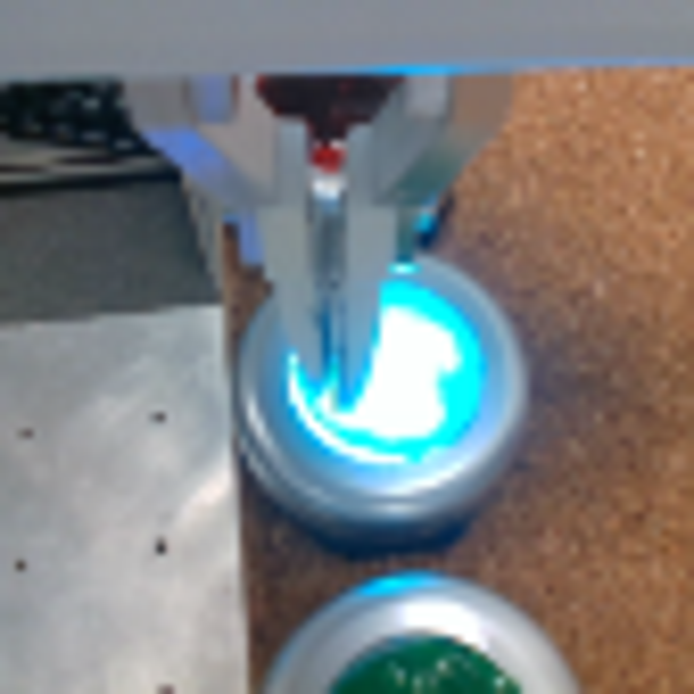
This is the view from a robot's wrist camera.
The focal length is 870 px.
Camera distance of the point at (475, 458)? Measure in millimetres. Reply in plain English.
Along the camera's viewing axis, the point at (475, 458) is 189 millimetres out.
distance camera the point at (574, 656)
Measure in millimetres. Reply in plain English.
From where the picture was taken, the point at (574, 656) is about 207 millimetres away.
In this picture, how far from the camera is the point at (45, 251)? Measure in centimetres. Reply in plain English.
The point at (45, 251) lies at roughly 177.3 centimetres from the camera.
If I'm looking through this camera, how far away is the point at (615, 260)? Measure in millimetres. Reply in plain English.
The point at (615, 260) is at a depth of 253 millimetres.
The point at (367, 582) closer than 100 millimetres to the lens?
nope
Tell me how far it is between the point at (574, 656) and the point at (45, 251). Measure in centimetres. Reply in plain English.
The distance from the point at (574, 656) to the point at (45, 251) is 172.9 centimetres.
